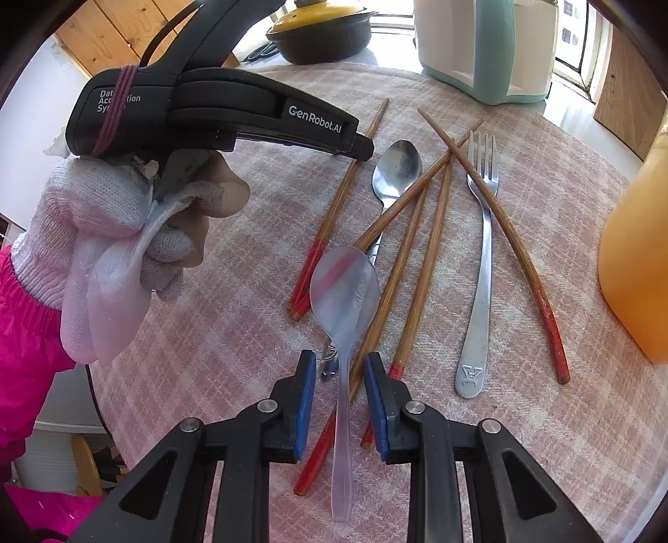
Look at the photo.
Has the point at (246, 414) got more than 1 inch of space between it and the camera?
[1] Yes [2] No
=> 1
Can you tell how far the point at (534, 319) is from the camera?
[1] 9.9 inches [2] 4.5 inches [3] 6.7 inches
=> 2
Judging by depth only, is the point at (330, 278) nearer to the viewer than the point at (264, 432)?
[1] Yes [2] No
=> 2
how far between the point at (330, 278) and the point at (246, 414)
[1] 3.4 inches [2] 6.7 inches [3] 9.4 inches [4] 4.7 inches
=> 1
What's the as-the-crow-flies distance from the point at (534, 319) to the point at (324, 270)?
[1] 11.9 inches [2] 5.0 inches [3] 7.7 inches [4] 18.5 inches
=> 2
